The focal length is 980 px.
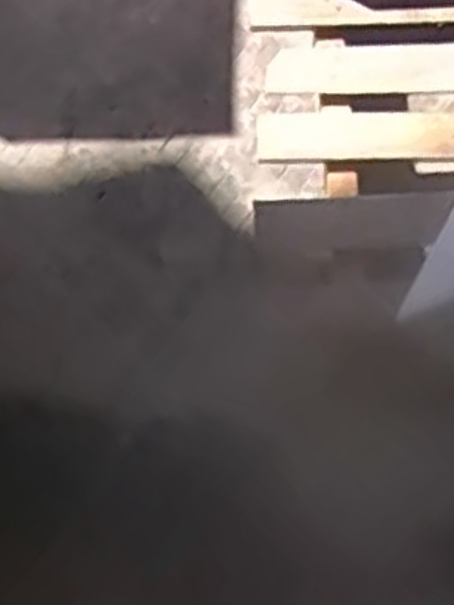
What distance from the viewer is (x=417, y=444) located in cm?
114.3

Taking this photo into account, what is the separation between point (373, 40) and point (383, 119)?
111 mm

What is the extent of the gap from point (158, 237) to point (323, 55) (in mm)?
323

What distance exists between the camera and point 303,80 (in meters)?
1.287

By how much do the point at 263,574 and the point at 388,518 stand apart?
0.534 feet

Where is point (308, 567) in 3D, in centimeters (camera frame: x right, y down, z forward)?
(9.7, 31.4, 115.1)

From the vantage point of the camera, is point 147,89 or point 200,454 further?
point 147,89

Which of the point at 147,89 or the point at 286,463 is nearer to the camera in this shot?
the point at 286,463

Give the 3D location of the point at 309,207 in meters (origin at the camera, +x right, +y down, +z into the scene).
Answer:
(0.105, -0.120, 1.237)

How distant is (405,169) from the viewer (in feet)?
3.944

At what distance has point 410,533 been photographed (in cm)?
112.6

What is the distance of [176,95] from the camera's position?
132.1 centimetres

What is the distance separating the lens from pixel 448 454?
1.130 metres

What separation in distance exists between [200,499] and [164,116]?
0.507 metres

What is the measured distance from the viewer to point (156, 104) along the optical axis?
1321mm

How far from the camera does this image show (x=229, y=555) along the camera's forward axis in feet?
3.827

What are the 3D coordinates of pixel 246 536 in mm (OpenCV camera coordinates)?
(23, 280, 1167)

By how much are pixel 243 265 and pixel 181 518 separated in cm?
32.0

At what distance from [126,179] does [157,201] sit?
2.24 inches

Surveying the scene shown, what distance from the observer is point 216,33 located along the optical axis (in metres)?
1.335
